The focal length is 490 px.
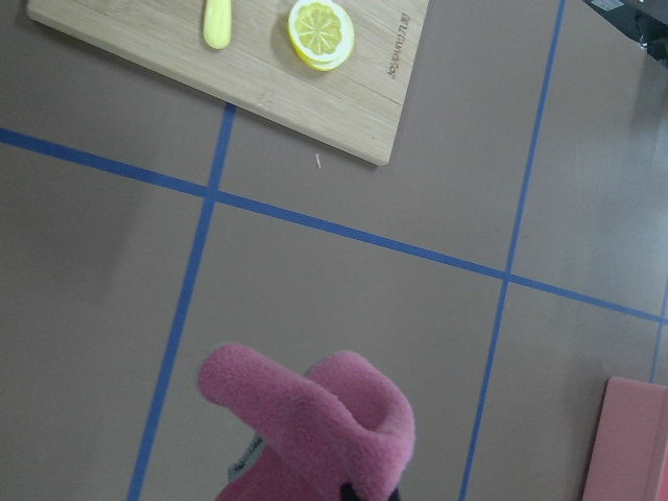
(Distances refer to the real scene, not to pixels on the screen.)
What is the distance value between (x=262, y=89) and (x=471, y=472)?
50.9 centimetres

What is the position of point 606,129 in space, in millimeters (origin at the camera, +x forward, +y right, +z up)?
(710, 399, 181)

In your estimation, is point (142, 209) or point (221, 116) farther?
point (221, 116)

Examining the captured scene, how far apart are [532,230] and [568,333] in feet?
0.551

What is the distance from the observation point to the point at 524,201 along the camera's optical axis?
62.8cm

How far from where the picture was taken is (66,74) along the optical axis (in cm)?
36.6

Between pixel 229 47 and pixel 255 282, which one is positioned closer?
pixel 229 47

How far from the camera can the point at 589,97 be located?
0.687m

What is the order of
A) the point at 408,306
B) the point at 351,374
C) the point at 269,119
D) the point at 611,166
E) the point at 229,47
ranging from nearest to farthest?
the point at 351,374
the point at 229,47
the point at 269,119
the point at 408,306
the point at 611,166

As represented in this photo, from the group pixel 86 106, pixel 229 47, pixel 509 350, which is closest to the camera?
pixel 86 106

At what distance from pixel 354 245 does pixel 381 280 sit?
0.051 meters

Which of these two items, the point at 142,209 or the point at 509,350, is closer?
the point at 142,209

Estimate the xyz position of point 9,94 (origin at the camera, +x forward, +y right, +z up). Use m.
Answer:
(0.349, -0.234, 0.115)

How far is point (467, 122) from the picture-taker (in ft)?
1.876

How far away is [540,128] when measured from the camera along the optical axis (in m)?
0.636

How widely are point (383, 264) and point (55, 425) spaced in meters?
0.329

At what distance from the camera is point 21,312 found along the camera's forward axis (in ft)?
1.177

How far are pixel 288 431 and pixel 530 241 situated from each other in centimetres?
57.1

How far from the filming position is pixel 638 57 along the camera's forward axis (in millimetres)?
744

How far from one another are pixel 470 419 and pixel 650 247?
1.466 ft

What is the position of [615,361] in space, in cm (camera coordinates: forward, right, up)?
(75.0, 43.4, -16.8)

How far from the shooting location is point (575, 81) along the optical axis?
66.9 centimetres

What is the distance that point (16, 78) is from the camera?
350mm
